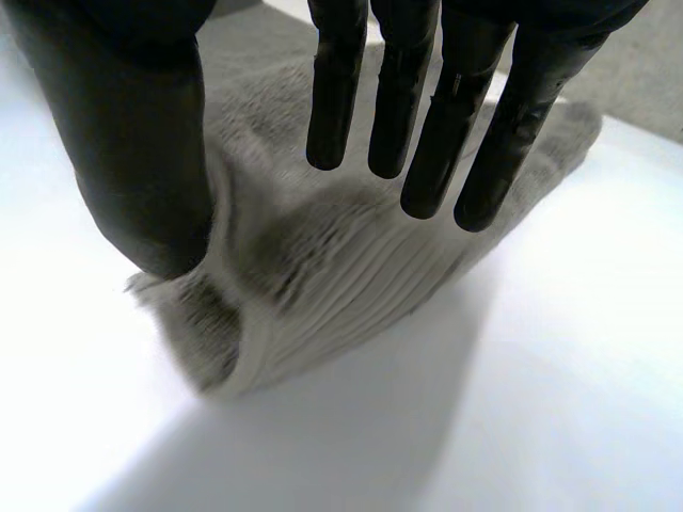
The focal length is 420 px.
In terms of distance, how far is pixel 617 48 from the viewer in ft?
1.760

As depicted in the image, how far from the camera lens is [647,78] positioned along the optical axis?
21.05 inches

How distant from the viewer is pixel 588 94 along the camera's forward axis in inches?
22.60

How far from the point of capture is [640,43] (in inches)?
20.59

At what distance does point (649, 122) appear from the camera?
0.553 meters

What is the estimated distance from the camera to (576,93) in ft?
1.904

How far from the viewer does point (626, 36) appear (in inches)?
20.73

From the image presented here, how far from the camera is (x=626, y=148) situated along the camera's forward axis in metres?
0.457

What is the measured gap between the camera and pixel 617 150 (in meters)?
0.444

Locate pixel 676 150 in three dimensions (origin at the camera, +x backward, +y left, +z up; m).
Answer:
(-0.508, -0.413, 0.124)
